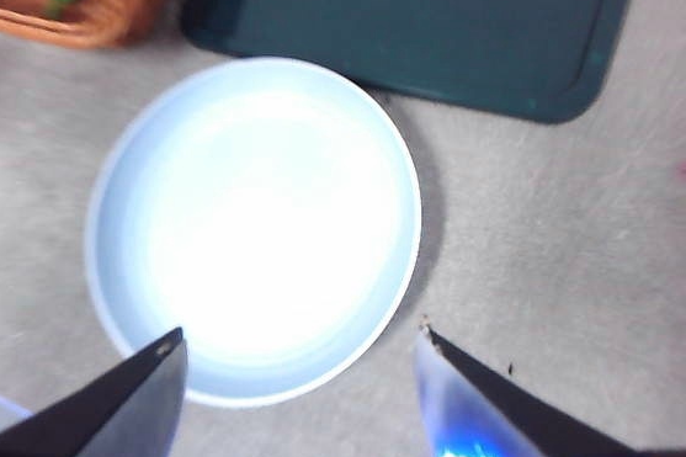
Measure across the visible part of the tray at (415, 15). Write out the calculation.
Actual size ≈ 26.0 cm
Opposite edges: (184, 32), (618, 32)
Size in the image = 618 - 184 = 434 px
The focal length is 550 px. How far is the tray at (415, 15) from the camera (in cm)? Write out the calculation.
Distance from the camera = focal length * actual size / size in the image = 550 * 26.0 / 434 = 32.9 cm
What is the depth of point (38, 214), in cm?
37.8
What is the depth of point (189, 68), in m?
0.371
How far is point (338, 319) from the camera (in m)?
0.309
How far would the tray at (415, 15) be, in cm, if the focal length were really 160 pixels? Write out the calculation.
Distance from the camera = focal length * actual size / size in the image = 160 * 26.0 / 434 = 9.6 cm
